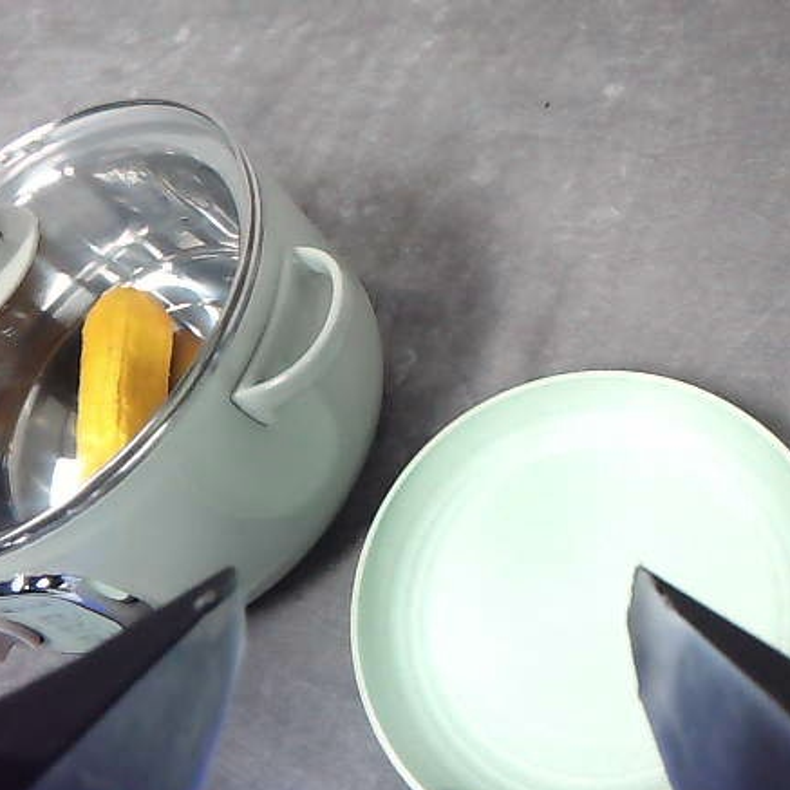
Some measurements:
<question>How should I move — left/right, up/down — so the gripper aims at the lid at (123, 194) (inches)?</question>
<answer>6.5 inches to the left; 1.3 inches up.</answer>
<question>What distance is the plate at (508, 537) from the robot's fingertips (inches)?</question>
<answer>About 9.8 inches.</answer>
<question>How far must I translate sideways so my jaws align with the corn at (127, 335) (inches)?</question>
<answer>6.1 inches to the left.</answer>
<question>How far forward must the end effector still travel before its fingertips come level with the corn at (127, 335) (inches)?</question>
<answer>About 11.4 inches.</answer>
<question>What's the along-axis gap between the gripper tips and the lid at (123, 194) (inches)?</question>
<answer>About 13.2 inches.</answer>
